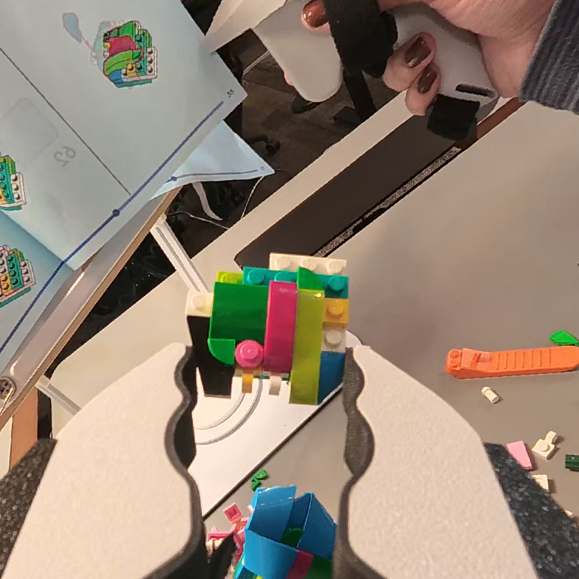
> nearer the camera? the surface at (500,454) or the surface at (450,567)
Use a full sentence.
For the surface at (500,454) versus the surface at (450,567), closer to the camera is the surface at (450,567).
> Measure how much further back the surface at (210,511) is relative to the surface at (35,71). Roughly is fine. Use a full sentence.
Compared with the surface at (35,71), the surface at (210,511) is farther from the lens by 3 in.
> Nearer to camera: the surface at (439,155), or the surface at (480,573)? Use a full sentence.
Of the surface at (439,155) and the surface at (480,573), the one in front from the camera's view is the surface at (480,573).
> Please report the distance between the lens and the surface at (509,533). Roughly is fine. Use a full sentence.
The z-distance from the camera to the surface at (509,533) is 3 in.
